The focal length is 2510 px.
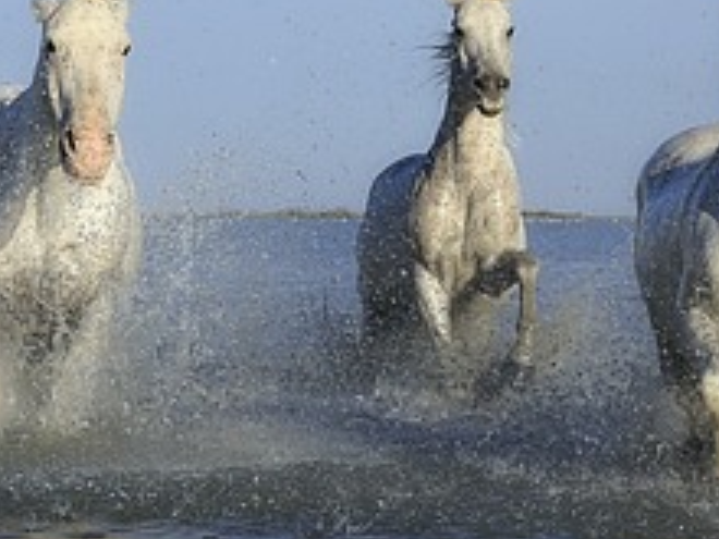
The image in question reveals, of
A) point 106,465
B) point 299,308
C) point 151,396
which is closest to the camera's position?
point 106,465

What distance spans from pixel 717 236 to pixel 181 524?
258cm

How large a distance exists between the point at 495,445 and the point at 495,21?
3.33 meters

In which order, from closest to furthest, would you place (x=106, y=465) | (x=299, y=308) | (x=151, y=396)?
(x=106, y=465), (x=151, y=396), (x=299, y=308)

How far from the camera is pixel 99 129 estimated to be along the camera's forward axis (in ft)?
35.5

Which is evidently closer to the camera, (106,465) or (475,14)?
(106,465)

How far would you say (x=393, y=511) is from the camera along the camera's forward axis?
33.5ft

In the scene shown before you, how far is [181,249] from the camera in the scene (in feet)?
51.6

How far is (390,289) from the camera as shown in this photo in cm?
1588

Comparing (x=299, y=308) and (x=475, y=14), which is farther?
(x=299, y=308)

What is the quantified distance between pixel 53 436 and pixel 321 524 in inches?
106

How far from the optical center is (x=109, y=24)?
11141mm

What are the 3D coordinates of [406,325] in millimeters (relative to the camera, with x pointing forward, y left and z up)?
(15728, -297, -347)

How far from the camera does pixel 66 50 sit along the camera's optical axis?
435 inches

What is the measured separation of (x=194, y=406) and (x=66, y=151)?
3.78m

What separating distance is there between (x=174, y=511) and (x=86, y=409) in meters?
2.26

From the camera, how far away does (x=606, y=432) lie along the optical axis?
1290cm

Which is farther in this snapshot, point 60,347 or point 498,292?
point 498,292

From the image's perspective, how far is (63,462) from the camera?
1143cm

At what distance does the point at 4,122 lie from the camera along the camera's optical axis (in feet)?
39.5

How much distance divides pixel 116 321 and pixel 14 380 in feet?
2.21

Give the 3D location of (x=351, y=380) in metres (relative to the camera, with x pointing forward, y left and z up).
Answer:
(16.03, 0.05, -0.71)

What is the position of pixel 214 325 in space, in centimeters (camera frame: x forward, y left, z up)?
(2097, 121, -46)
